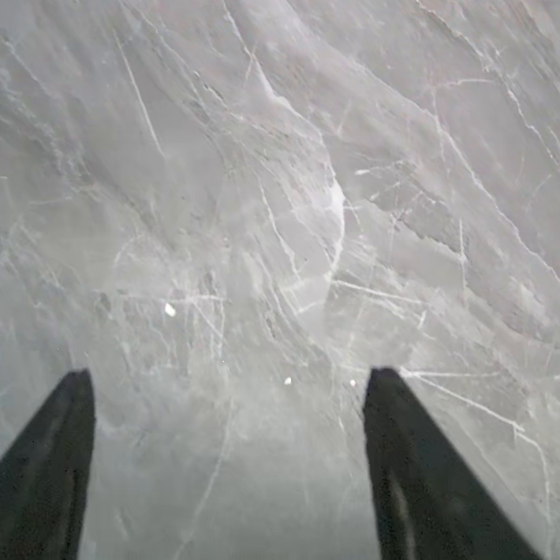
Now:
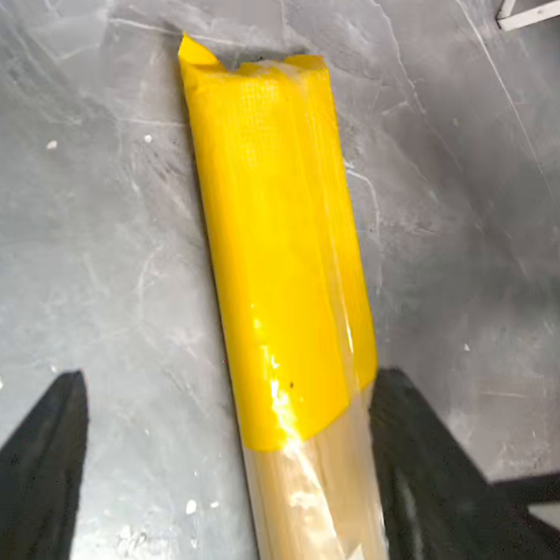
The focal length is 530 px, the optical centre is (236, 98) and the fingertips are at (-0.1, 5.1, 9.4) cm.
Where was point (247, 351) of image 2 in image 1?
out of view
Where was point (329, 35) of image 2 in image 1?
[503, 296]
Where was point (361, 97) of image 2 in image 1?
[533, 359]
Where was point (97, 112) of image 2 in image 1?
[319, 357]
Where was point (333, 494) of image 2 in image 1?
out of view
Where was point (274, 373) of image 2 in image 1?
out of view
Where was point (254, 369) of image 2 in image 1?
out of view
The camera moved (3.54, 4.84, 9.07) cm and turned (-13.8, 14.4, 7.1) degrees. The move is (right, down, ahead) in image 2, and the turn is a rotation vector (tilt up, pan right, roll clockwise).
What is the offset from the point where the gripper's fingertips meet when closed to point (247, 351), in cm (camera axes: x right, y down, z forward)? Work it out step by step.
Match in image 1: out of view, so can't triangulate
Depth by eye ~ 20.8 cm
Right of the camera ~ 0.4 cm
Down from the camera ~ 9.3 cm
Offset = (right, down, depth) - fingertips = (0.4, 9.3, 20.8) - (-0.1, 5.1, 9.4) = (0.5, 4.2, 11.4) cm
Is that point where the fingertips would close? no
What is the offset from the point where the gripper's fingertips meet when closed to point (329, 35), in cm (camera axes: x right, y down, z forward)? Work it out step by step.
Match in image 1: (503, 296)
Lens distortion: small, but non-square pixels can throw off triangulation
Depth by eye ~ 30.3 cm
Right of the camera ~ 5.3 cm
Down from the camera ~ -3.4 cm
Offset = (right, down, depth) - fingertips = (5.3, -3.4, 30.3) - (-0.1, 5.1, 9.4) = (5.4, -8.5, 20.9) cm
Is that point where the fingertips would close? no
